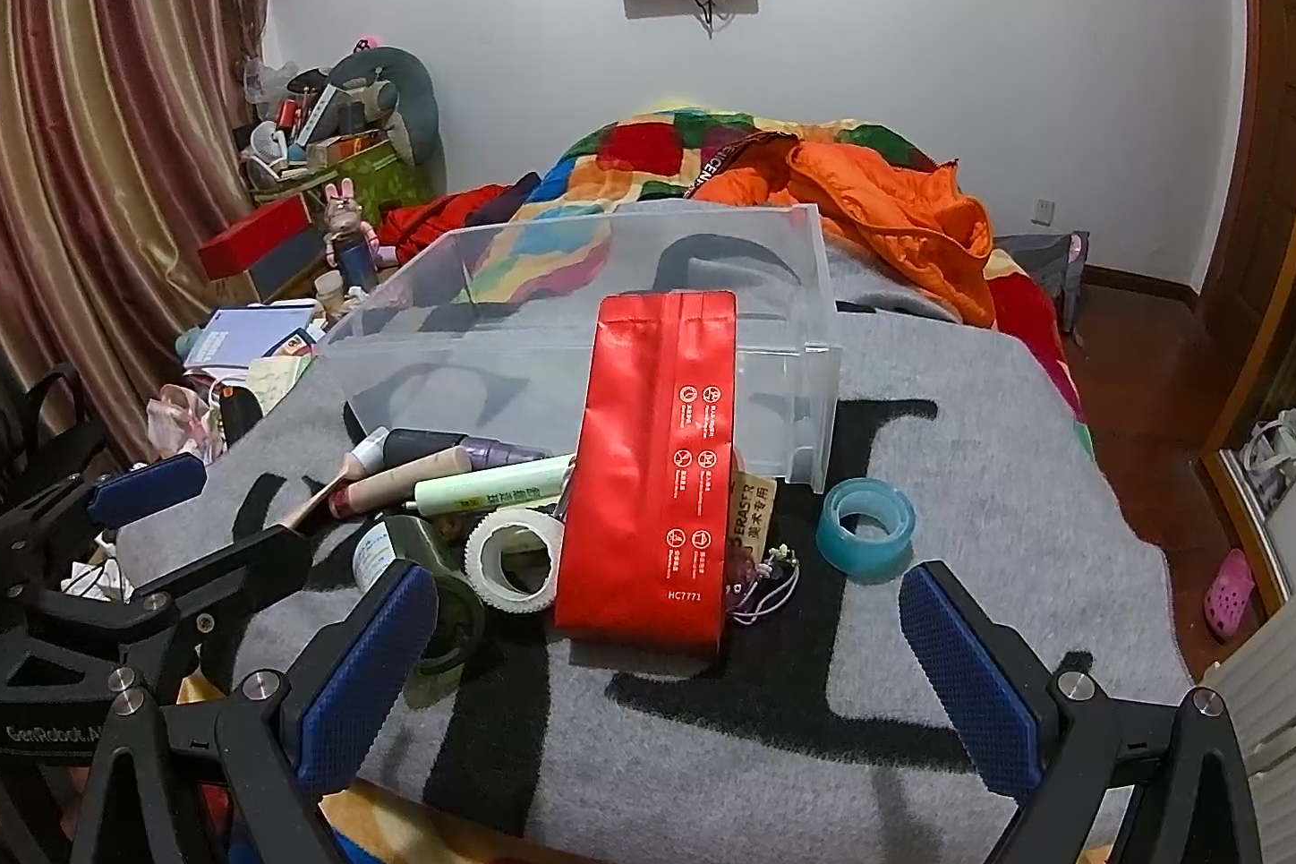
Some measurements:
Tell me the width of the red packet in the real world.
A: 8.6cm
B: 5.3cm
B
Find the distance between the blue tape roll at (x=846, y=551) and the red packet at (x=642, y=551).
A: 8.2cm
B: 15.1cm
A
